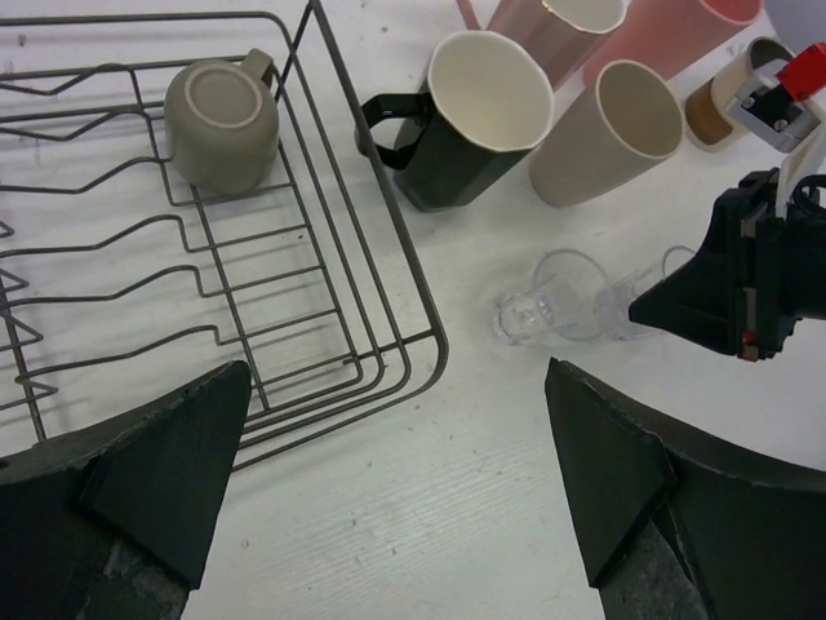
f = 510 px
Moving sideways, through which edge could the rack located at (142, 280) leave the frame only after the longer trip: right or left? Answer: right
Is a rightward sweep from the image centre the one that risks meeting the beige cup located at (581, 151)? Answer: yes
